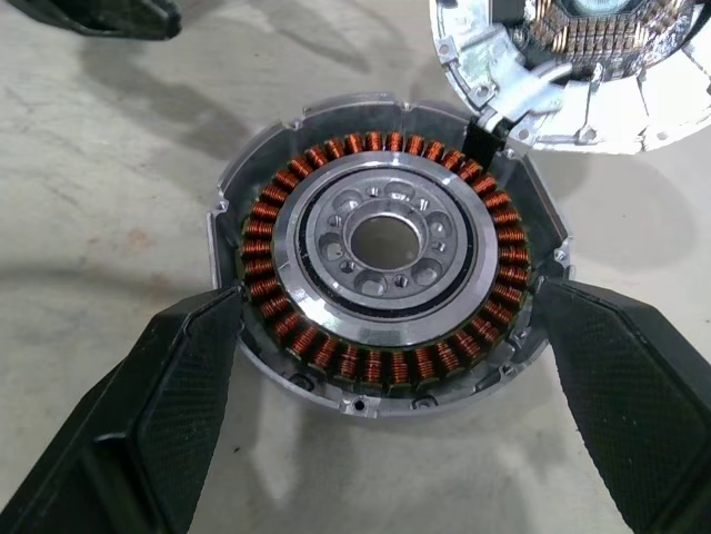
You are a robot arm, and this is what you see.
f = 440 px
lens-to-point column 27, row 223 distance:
11.9 cm.
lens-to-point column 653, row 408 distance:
6.4 cm.
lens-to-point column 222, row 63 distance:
16.9 cm.
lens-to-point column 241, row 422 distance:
10.5 cm.
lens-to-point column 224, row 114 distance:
15.6 cm.
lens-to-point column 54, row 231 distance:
11.9 cm.
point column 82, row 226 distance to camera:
12.2 cm.
